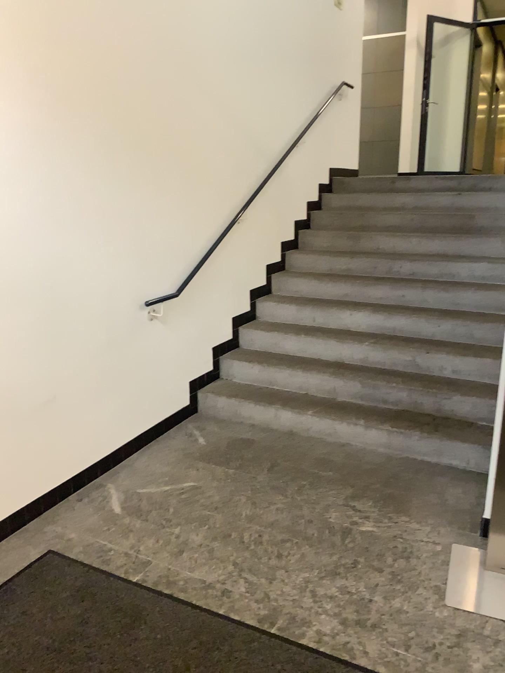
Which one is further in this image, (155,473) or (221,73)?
(221,73)

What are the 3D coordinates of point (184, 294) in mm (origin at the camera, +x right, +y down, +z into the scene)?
(-432, -223, 3604)

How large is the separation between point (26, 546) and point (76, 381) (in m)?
0.79

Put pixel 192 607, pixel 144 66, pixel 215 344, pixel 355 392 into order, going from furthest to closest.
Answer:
pixel 215 344 → pixel 355 392 → pixel 144 66 → pixel 192 607

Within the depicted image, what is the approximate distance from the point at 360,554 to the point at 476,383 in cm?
157

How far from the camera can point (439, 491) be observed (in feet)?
9.36

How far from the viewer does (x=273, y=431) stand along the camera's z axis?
11.7 ft

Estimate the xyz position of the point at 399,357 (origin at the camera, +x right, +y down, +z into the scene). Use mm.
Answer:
(994, 191, 3756)

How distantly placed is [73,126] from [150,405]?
5.41ft

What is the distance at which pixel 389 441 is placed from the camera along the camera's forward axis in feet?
10.8

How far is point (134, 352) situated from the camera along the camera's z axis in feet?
10.6

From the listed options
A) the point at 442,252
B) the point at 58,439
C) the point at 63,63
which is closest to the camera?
the point at 63,63

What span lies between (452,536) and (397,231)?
3.11 meters

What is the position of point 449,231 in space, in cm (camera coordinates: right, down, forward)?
(173, -85, 489)

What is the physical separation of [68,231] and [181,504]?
4.69ft

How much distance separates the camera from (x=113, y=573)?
2.27 m

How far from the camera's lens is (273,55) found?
447 cm

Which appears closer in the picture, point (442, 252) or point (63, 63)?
point (63, 63)

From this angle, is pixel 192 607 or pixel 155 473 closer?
pixel 192 607

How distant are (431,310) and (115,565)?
279 cm

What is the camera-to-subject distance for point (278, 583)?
7.22ft

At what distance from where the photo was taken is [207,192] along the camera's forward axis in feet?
12.2

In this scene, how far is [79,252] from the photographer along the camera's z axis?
2.73m
